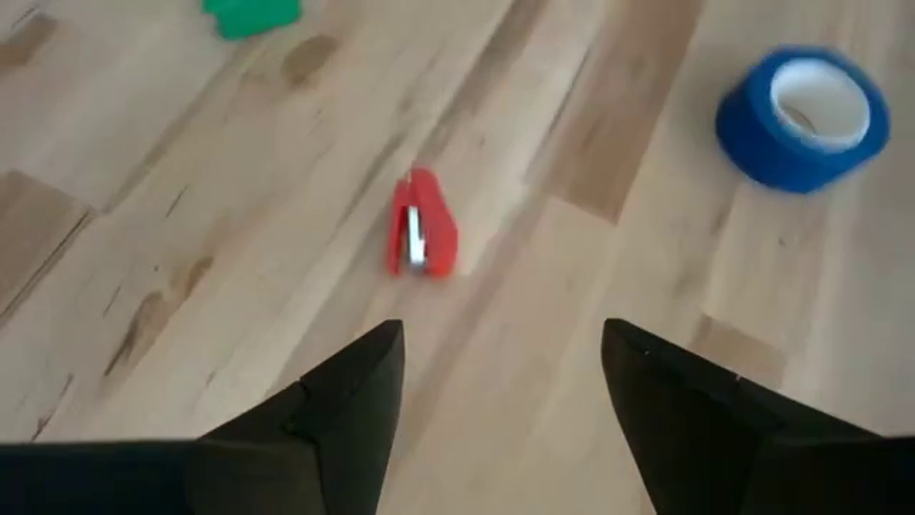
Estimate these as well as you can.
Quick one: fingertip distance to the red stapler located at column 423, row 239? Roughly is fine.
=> 7 cm
